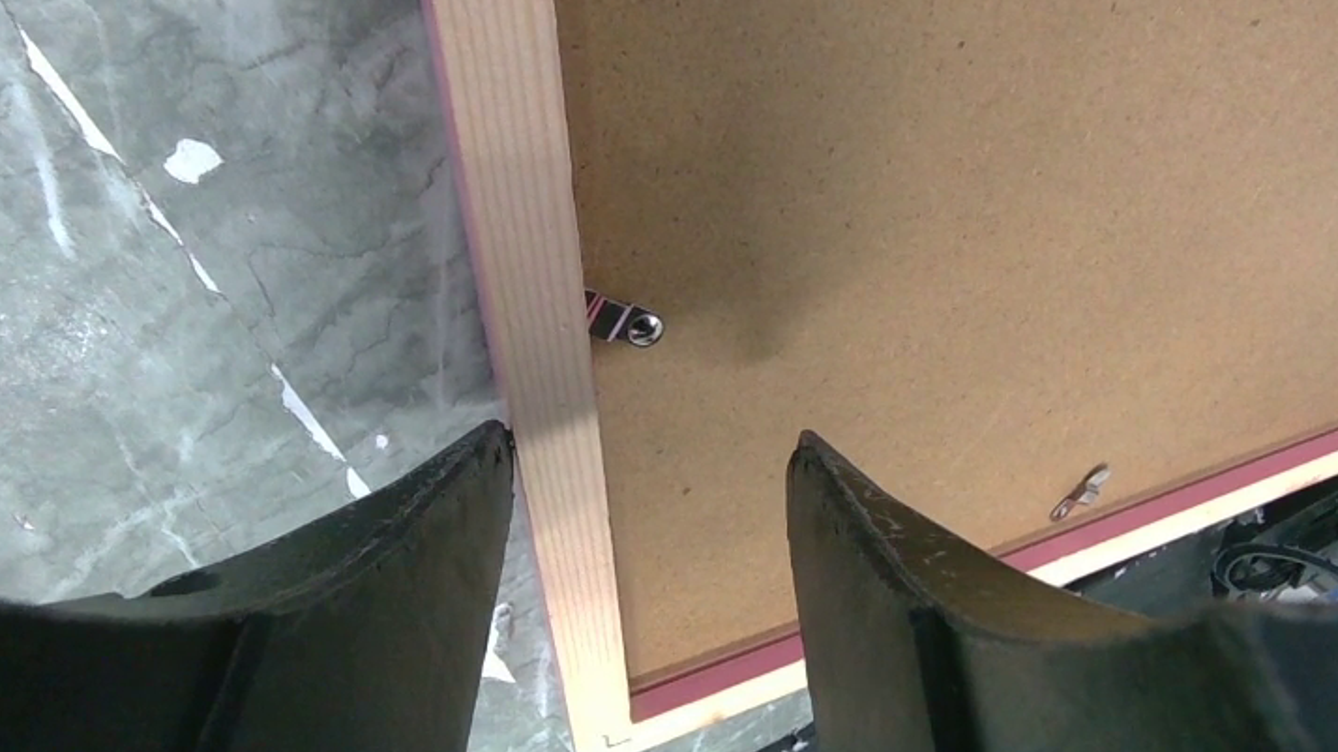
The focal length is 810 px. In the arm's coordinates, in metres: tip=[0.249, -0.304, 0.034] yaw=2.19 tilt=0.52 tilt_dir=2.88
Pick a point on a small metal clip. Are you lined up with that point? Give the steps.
Small metal clip: pixel (626, 321)
Where the gripper would land: (625, 401)
Gap right in the picture ≈ 0.000 m
Gap up in the picture ≈ 0.019 m
Picture right, in the arm's axes = (cos(yaw), sin(yaw)) = (cos(2.19), sin(2.19)) = (-0.580, 0.814)
Picture up, in the arm's axes = (-sin(yaw), cos(yaw)) = (-0.814, -0.580)
Move = gap right × picture right + gap up × picture up = 0.000 × (-0.580, 0.814) + 0.019 × (-0.814, -0.580) = (-0.015, -0.011) m
New position = tip + move = (0.249, -0.304) + (-0.015, -0.011) = (0.234, -0.315) m
Distance to move = √((-0.015)² + (-0.011)²) = 0.019 m
Lined up (within 0.02 m)? 0.019 < 0.02, so yes
